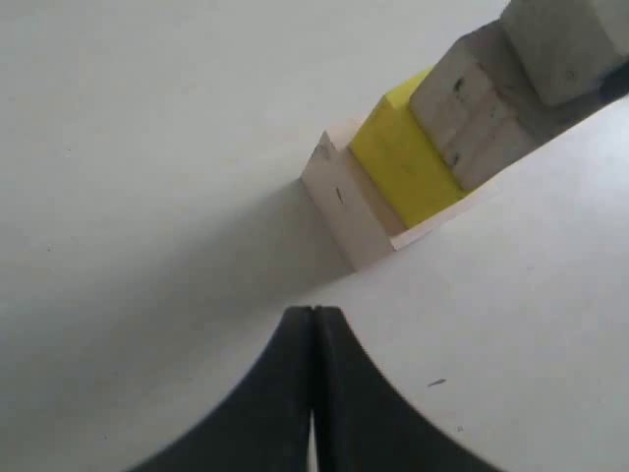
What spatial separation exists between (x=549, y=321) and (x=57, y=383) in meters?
0.334

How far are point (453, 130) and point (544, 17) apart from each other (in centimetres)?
5.4

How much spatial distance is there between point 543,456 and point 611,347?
0.100m

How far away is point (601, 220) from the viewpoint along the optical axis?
0.397m

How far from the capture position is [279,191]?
346mm

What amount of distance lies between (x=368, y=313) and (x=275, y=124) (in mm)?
153

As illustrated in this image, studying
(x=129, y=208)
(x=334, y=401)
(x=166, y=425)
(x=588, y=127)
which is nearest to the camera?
(x=334, y=401)

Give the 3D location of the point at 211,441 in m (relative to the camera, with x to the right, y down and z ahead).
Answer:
(-0.013, 0.030, 0.064)

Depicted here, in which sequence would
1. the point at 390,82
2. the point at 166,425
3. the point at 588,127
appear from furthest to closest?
the point at 588,127
the point at 390,82
the point at 166,425

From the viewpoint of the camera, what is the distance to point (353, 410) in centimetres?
7.3

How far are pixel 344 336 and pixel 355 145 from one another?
7.21 inches

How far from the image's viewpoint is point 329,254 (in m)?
0.340

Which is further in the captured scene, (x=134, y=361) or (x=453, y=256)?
(x=453, y=256)

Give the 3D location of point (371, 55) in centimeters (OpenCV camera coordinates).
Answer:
(4.8, -12.9, 39.6)

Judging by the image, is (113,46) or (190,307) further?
(113,46)

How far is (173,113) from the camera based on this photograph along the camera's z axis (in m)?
0.346

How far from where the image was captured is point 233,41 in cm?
37.3

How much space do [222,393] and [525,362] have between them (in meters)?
0.213

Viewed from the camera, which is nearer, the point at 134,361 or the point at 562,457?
the point at 134,361

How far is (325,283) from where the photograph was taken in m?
0.334

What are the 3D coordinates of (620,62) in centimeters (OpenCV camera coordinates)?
(8.9, -4.4, 14.2)

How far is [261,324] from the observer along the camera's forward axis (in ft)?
1.039

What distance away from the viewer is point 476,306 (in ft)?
1.156
